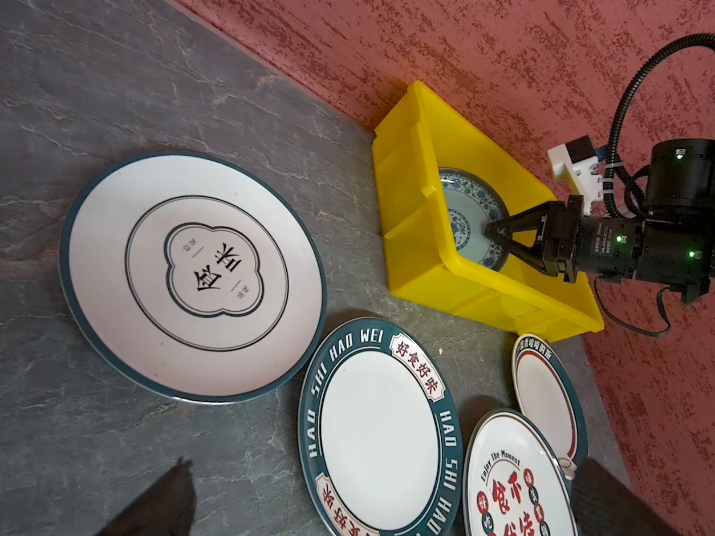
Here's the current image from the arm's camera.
to get to the red-character plate at pixel column 515, row 509, which way does the gripper go and how far on each axis
I need it in cm. Leave out the unit. Positive means right and down and forward.
13.9, 31.2, 18.9
Please estimate how far the quatrefoil plate at pixel column 196, row 274 lies ahead of the gripper tips along its pointing axis. I need it in cm. Leave out the unit.
18.4
Give the lateral move that would center the gripper on the teal-banded plate at pixel column 380, row 438. I need it in cm. Leave out the unit. Use signs: + is right.
-0.3
How far is the quatrefoil plate at pixel column 196, row 274 displaced sideways from the gripper fingers? I need it in cm. Leave out the unit. Positive means right.
-13.6
depth of the teal-banded plate at pixel column 380, row 438
I need it in cm. Leave out the unit.
32.7
